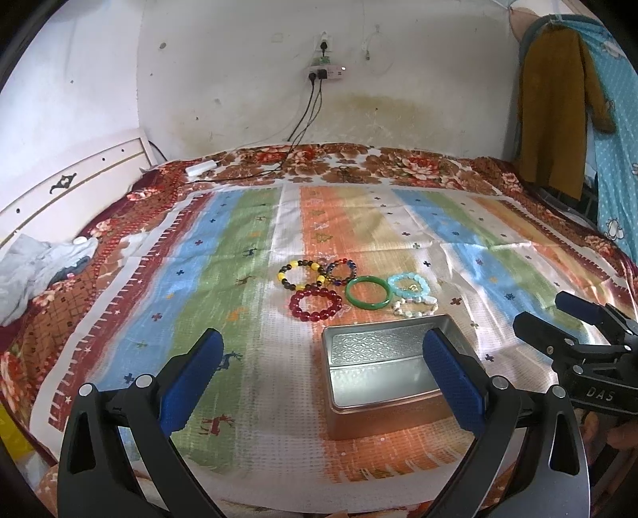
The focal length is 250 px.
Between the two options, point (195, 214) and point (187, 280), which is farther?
point (195, 214)

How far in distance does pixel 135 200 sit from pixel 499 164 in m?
1.720

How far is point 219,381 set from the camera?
23.1cm

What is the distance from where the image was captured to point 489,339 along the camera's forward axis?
0.920ft

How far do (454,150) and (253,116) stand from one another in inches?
41.69

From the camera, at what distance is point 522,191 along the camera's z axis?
898 mm

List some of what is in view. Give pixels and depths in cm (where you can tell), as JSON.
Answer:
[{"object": "white charger", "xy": [201, 167], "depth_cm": 94.3}, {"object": "floral blanket", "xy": [359, 163], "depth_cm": 99.6}, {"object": "green bangle", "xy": [368, 297]}, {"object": "white headboard", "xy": [71, 187]}, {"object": "wall socket", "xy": [325, 71], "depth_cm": 82.5}]

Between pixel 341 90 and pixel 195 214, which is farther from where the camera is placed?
pixel 341 90

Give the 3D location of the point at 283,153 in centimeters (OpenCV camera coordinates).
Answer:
(-18.3, -50.1, 103.3)

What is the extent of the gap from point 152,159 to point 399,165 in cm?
124.1

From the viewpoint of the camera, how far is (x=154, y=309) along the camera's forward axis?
31.6cm

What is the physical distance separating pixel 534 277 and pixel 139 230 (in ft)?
3.299

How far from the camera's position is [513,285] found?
385mm

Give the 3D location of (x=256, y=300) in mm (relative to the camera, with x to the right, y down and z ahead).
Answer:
(-99, 55, 352)

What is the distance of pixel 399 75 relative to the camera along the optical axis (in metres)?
0.877

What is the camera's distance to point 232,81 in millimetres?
854

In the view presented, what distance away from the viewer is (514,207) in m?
0.814

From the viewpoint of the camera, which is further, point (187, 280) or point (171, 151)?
point (171, 151)
